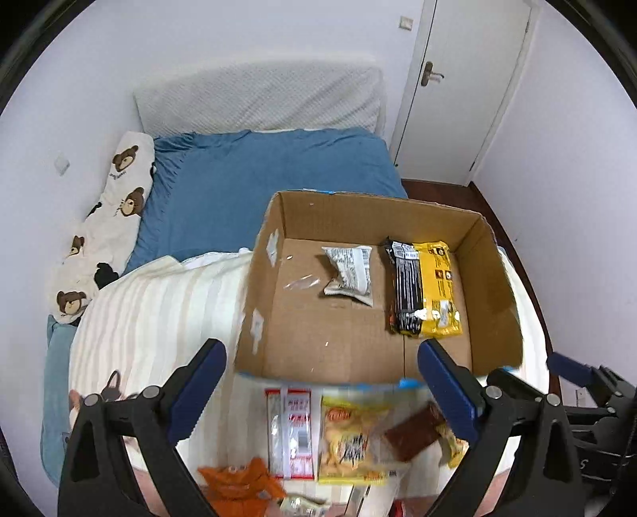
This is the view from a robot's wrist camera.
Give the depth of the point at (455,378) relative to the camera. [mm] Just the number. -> 72
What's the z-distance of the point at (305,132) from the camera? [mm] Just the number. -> 1176
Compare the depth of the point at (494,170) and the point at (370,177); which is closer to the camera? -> point at (370,177)
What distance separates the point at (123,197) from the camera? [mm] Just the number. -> 750
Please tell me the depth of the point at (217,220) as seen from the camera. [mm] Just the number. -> 818
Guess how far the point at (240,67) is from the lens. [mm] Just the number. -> 874
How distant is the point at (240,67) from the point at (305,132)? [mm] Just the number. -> 529
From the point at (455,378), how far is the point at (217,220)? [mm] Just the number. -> 880
